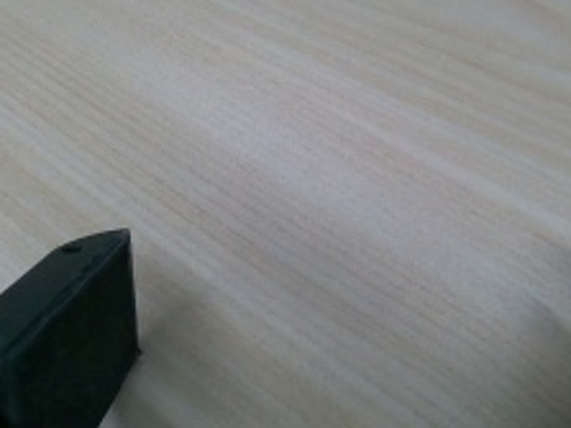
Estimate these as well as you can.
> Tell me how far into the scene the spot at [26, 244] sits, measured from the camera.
112 millimetres
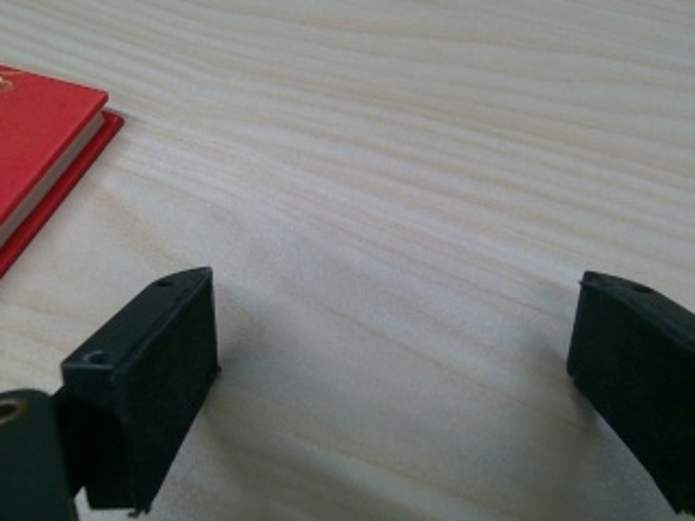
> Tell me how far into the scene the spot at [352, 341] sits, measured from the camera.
106 millimetres
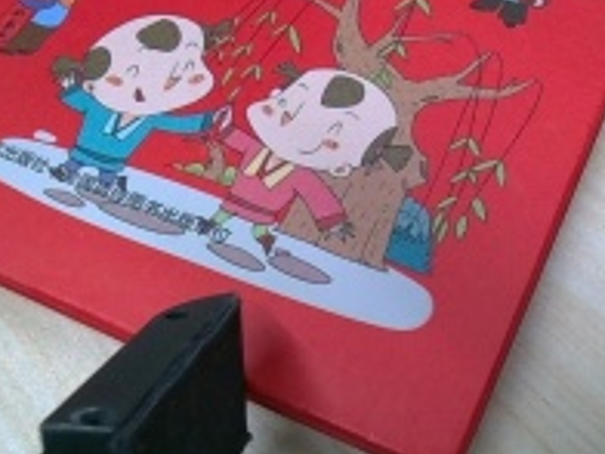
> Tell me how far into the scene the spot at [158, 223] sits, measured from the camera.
107 millimetres
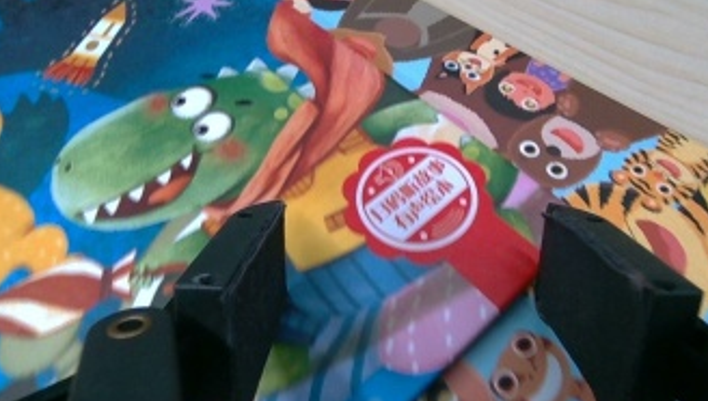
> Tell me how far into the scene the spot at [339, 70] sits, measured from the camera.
149 millimetres
